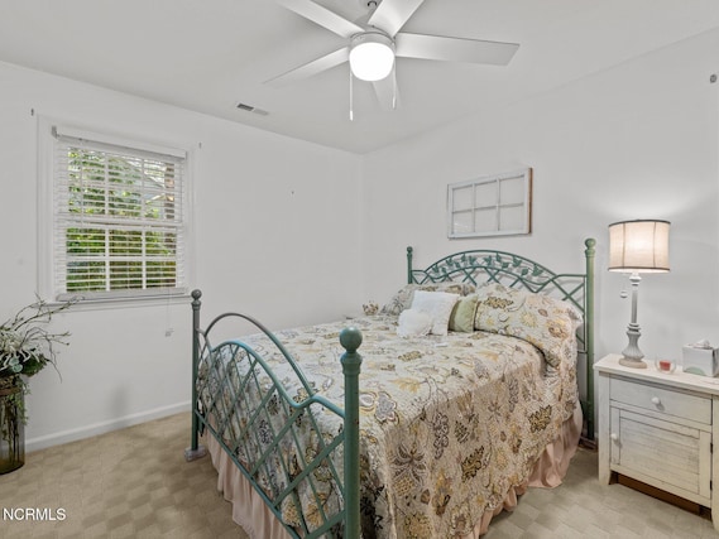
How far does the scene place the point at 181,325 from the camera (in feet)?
10.0

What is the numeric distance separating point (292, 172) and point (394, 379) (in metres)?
2.81

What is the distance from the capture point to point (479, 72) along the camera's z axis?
2.48 m

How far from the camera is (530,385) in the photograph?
201cm

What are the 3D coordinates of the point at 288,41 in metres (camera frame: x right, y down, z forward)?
(-0.41, -1.34, 2.10)

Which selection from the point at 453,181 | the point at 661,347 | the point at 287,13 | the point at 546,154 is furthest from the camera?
the point at 453,181

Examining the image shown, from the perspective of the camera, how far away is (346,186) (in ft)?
14.0

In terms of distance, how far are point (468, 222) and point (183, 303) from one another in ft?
8.54

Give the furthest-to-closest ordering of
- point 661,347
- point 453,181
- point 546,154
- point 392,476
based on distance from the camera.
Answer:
point 453,181 → point 546,154 → point 661,347 → point 392,476

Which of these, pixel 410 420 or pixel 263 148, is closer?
pixel 410 420

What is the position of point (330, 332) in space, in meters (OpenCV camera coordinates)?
(-0.20, 0.44, 2.50)

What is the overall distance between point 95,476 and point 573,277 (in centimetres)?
338

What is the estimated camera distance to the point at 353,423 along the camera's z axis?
1.01 meters

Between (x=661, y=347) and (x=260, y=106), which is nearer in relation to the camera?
(x=661, y=347)

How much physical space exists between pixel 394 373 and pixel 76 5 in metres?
2.44

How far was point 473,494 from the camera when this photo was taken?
5.03 feet

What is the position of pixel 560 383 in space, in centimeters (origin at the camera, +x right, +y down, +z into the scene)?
(123, 70, 221)

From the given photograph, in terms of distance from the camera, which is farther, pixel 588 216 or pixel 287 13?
pixel 588 216

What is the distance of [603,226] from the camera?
250 cm

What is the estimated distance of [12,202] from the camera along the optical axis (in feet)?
7.72

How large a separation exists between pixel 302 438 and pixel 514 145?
2.76 metres

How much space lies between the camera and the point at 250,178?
346 cm

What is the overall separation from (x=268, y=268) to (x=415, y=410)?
256 cm
